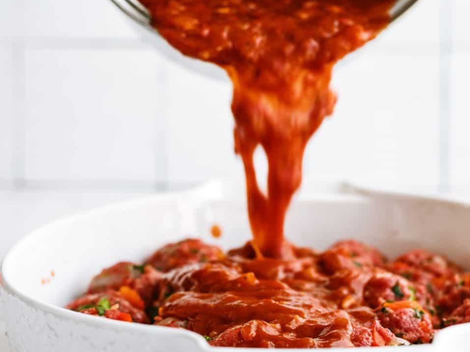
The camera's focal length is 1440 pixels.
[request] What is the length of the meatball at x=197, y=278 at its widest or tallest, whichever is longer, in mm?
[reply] 40 mm
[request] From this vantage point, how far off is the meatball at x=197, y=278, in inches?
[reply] 28.0 in
